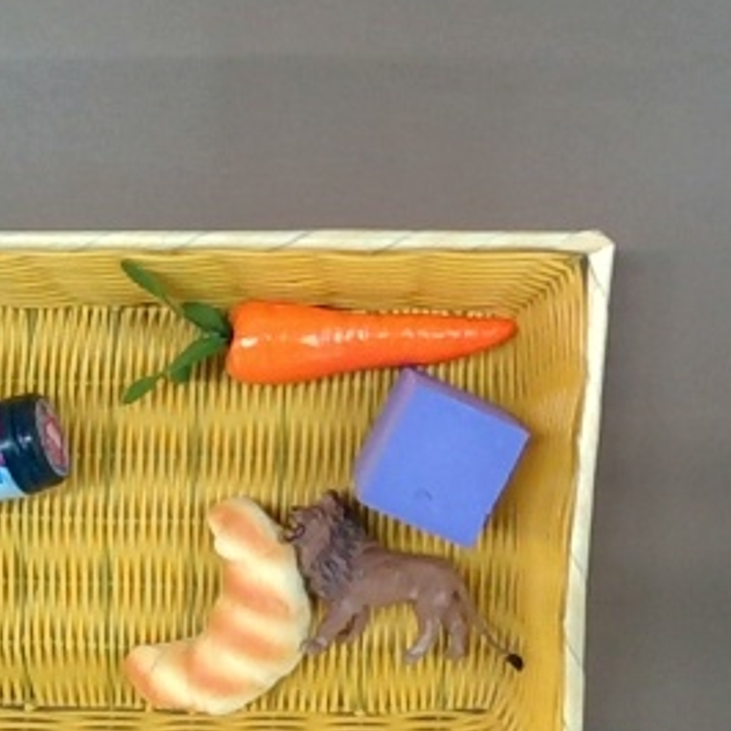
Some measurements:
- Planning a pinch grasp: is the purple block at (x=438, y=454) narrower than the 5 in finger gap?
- yes
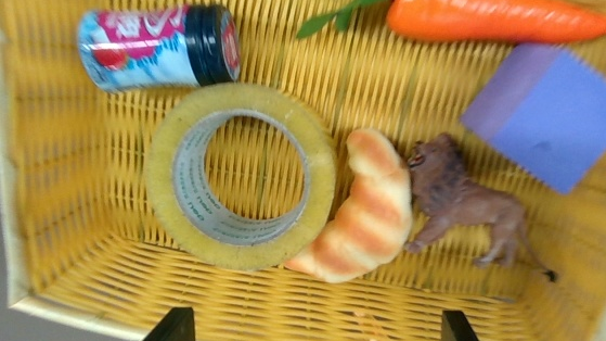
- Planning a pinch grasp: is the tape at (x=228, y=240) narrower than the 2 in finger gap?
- no
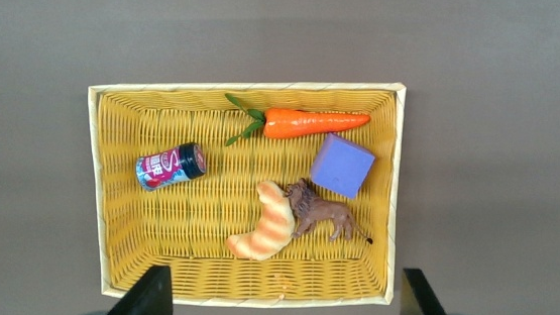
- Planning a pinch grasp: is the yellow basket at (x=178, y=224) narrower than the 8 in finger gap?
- no
